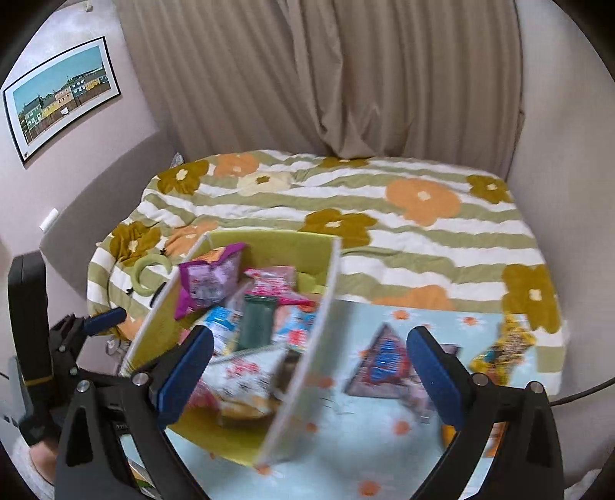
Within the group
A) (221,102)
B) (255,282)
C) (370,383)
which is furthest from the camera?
(221,102)

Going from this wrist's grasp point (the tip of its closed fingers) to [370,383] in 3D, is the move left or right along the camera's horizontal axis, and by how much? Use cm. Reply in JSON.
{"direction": "right", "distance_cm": 7.8}

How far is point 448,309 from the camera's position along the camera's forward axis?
0.530m

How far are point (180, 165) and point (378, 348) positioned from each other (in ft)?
4.252

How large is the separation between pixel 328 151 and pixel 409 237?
72.4cm

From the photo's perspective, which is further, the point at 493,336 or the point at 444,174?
the point at 444,174

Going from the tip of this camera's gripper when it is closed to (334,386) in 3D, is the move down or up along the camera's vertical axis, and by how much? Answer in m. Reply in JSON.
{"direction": "down", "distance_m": 0.145}

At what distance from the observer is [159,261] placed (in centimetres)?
78.0

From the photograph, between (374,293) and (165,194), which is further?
(165,194)

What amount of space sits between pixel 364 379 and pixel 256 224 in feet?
2.376

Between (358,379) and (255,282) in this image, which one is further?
(255,282)

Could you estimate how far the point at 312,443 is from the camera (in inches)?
10.08

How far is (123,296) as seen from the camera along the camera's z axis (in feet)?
2.302

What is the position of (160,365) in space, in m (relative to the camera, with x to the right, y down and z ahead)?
(-0.059, 0.041, 0.073)

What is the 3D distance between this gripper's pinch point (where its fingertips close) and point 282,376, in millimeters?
158

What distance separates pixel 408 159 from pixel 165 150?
1.421 m

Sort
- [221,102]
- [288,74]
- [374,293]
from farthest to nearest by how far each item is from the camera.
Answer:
[221,102]
[288,74]
[374,293]

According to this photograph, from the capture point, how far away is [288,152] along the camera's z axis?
124.1 centimetres

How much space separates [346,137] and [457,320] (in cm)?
98.7

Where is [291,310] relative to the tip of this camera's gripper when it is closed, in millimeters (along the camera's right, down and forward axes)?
(-26, 32, 196)

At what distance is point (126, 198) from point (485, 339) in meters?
1.529

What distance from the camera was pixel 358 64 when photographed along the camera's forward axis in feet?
2.619

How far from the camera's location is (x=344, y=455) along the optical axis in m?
0.237

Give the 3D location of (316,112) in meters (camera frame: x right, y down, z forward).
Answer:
(0.033, -0.708, 0.970)

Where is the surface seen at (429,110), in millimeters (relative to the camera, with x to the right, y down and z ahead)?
(610, -761, 908)

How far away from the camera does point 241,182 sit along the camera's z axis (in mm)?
1032

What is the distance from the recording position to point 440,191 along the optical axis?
790 mm
